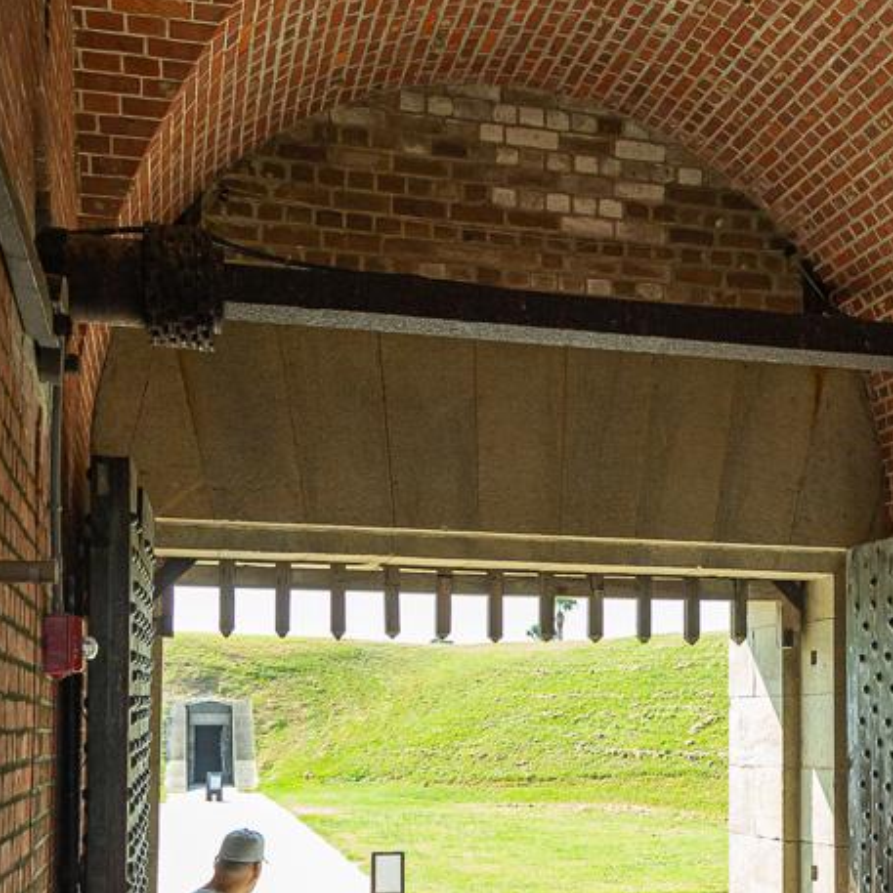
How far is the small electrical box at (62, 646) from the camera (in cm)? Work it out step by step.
Edges: (62, 612), (62, 680)
Physical span ≈ 14.7 cm
Span in pixels = 680 − 612 = 68 px
Focal length ≈ 1540 px
Depth = focal length × physical span ÷ span in pixels = 1540 × 14.7 ÷ 68 = 332.9 cm
